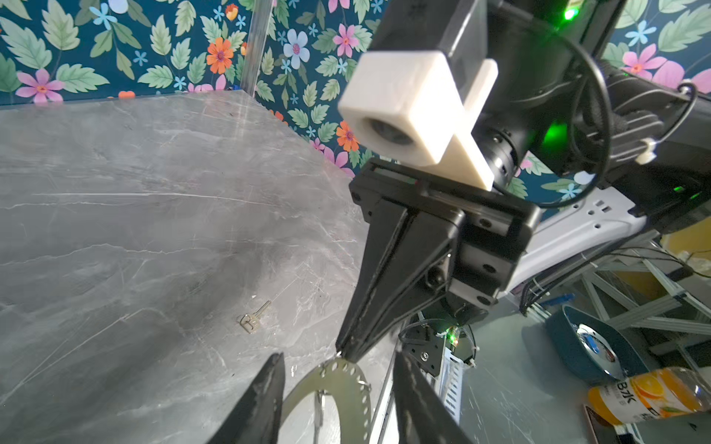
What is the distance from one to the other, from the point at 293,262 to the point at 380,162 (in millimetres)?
317

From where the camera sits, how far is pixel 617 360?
63.5 centimetres

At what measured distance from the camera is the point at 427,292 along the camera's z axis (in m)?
0.154

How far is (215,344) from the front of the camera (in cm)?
31.1

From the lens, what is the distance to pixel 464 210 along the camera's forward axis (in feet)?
0.425

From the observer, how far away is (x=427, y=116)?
0.073 metres

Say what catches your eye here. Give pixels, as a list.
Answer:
- suspended keyring [348,374]

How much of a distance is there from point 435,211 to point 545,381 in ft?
2.096

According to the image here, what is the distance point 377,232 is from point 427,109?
0.246 ft

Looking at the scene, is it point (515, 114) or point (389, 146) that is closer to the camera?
point (389, 146)

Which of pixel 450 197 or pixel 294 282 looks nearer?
pixel 450 197

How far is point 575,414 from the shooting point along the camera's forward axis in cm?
50.4

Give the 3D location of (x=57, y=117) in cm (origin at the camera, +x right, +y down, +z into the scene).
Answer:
(-47.8, -17.1, 41.8)

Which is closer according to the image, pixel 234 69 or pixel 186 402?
pixel 186 402

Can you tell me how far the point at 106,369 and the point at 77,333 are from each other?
0.050 metres

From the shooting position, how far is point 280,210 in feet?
1.671

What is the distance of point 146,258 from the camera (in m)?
0.339

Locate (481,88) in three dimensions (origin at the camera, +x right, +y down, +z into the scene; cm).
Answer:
(5.0, -4.5, 8.8)
